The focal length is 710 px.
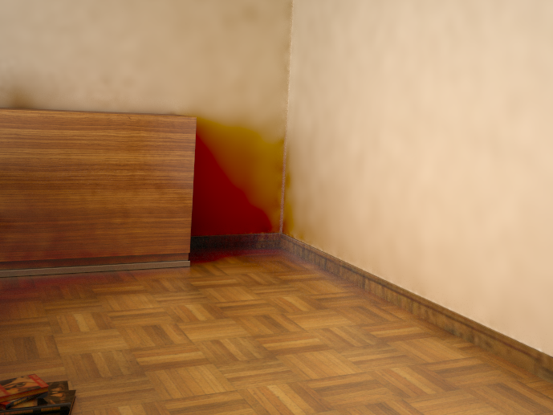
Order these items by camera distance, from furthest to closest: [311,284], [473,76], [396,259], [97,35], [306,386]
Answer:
[97,35] → [311,284] → [396,259] → [473,76] → [306,386]

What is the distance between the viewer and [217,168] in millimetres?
4797

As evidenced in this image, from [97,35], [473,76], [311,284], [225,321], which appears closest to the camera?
[473,76]

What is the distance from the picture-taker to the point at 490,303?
306cm

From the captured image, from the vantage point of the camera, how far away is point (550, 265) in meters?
2.73

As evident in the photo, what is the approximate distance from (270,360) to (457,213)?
3.53ft

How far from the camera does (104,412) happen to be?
239 cm

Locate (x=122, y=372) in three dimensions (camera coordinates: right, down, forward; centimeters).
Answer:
(-56, 59, 272)

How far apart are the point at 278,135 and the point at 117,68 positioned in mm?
1186

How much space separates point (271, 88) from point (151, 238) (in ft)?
4.46

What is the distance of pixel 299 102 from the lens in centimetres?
475

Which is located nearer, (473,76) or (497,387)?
(497,387)

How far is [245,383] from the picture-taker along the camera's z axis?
266 cm

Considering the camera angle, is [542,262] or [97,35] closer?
[542,262]

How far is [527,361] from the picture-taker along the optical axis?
287 cm

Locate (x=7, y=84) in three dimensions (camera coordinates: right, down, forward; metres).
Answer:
(-1.58, -0.72, 4.20)

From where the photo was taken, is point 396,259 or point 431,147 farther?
point 396,259

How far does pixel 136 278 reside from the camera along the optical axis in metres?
4.04

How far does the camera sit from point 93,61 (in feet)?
14.3

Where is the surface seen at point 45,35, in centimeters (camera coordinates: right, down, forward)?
(-139, -103, 423)

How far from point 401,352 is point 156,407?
1.08m

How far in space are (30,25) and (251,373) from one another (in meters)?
2.61

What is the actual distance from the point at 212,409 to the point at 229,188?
2545 mm
